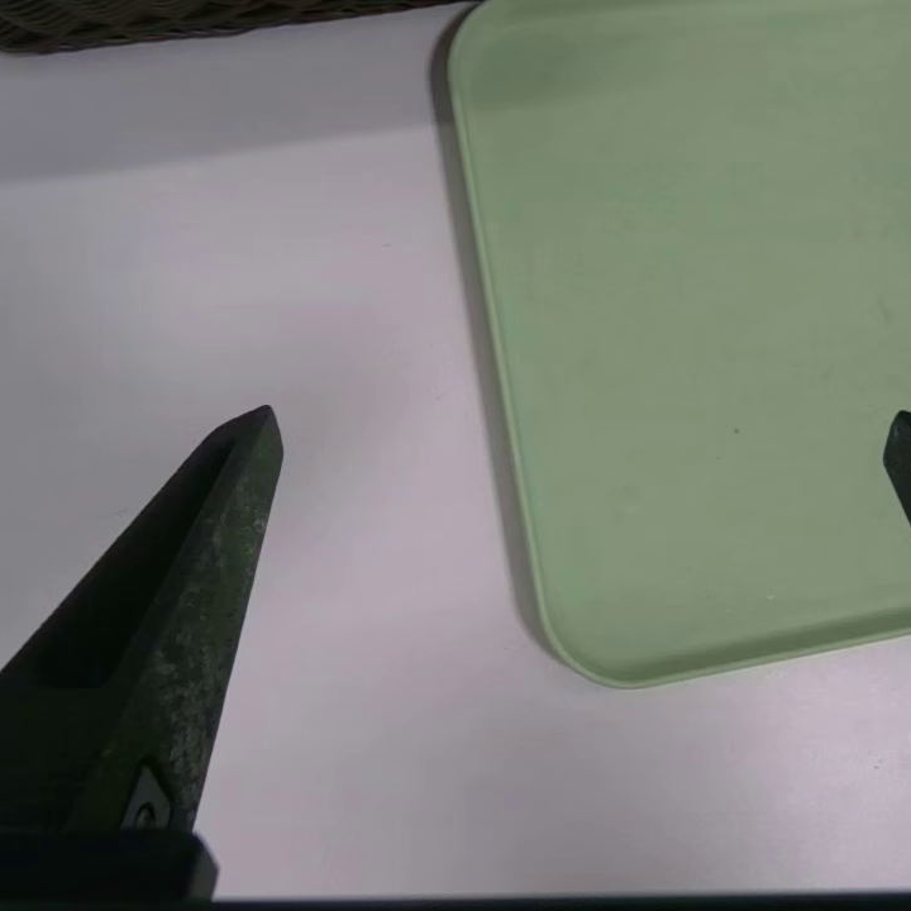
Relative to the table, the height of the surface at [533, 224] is 0 mm.
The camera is 309 mm above the table.
